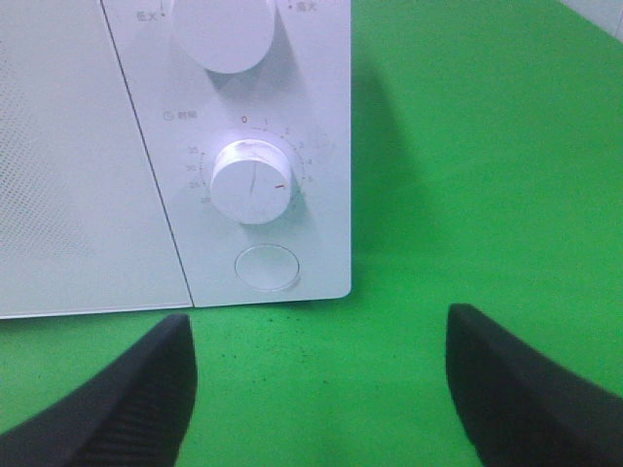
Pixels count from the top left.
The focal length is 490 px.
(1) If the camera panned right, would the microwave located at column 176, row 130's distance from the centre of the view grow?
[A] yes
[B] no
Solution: A
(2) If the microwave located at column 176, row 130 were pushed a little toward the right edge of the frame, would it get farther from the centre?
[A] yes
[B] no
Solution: B
